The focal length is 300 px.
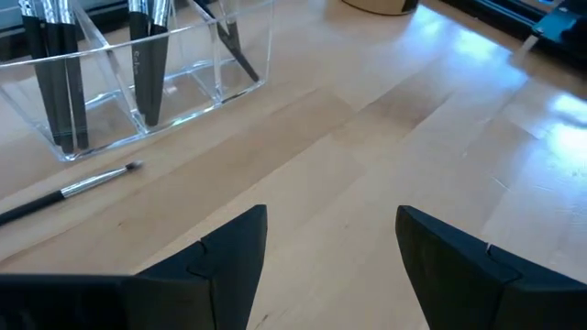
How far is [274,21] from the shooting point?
0.355 meters

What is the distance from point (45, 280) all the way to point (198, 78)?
0.873ft

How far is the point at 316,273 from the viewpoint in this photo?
18.6 cm

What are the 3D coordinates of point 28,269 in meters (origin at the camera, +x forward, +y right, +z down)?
(0.165, -0.149, 0.057)

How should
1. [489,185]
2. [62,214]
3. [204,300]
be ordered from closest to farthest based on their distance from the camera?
[204,300] < [62,214] < [489,185]

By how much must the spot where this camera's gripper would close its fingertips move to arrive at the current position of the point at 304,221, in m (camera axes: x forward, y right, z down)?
(0.096, -0.004, 0.018)

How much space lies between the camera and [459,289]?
2.66 inches

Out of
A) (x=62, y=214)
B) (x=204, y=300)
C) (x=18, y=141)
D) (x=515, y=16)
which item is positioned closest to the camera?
(x=204, y=300)

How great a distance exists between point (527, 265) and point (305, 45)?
1.039ft

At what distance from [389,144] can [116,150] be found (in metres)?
0.218

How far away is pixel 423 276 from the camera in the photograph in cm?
8.3

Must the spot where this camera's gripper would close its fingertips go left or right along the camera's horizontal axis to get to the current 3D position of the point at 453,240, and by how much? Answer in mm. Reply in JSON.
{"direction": "right", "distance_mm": 30}

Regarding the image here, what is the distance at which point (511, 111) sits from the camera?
0.315 meters

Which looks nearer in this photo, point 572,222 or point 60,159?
point 60,159

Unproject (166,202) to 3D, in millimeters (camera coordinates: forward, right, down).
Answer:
(200, -88, 23)

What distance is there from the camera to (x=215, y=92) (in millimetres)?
269

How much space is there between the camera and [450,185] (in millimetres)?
243

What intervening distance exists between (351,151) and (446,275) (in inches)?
7.17

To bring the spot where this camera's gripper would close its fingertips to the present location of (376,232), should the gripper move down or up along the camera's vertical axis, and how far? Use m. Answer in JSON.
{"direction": "down", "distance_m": 0.026}

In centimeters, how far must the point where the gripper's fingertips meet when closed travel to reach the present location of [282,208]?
10.2

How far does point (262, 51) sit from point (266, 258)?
22.2 centimetres

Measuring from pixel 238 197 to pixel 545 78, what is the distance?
15.87 inches

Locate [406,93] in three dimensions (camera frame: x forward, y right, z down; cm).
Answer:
(30.8, 11.5, -7.8)

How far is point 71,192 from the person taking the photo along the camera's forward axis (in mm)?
194

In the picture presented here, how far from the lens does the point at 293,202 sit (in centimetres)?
21.4

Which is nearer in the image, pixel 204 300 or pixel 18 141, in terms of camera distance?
pixel 204 300

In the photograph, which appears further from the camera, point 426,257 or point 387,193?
point 387,193
